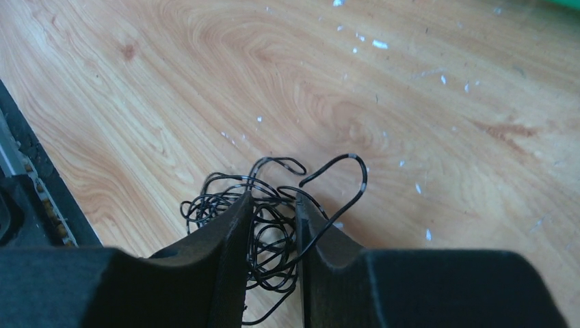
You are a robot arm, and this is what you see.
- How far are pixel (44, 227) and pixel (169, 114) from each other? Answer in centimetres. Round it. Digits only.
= 15
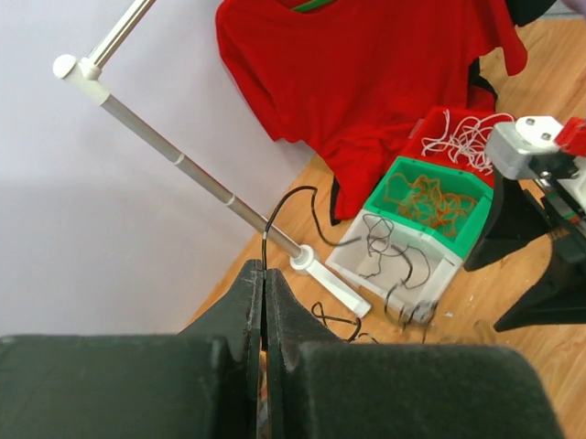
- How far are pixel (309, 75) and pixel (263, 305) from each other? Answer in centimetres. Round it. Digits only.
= 73
